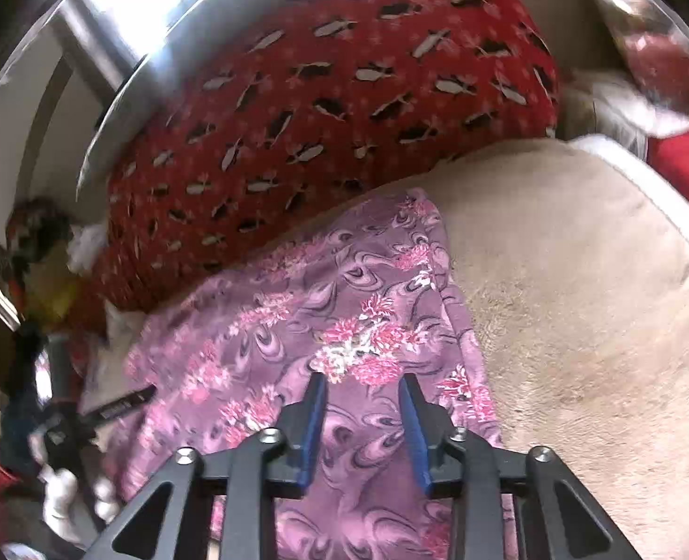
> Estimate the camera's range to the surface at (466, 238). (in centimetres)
Approx. 20.2 cm
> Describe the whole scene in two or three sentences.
A purple cloth with pink flowers and swirling patterns lies spread over a soft beige surface, with a red penguin-print fabric item behind it. Two dark gripper fingers with blue tips reach in from the bottom edge, and part of another dark mechanical device is blurred at the left. Other items at the edges of the view are blurry and hard to make out.
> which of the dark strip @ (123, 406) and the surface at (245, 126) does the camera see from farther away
The surface at (245, 126)
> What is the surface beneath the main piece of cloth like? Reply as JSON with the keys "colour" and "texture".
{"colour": "beige", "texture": "soft and fuzzy"}
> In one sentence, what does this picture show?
A robotic gripper with blue-tipped fingers is poised in front of a purple floral cloth laid on a soft beige surface, with red penguin-patterned fabric behind it.
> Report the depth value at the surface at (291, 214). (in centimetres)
Approx. 42.1 cm
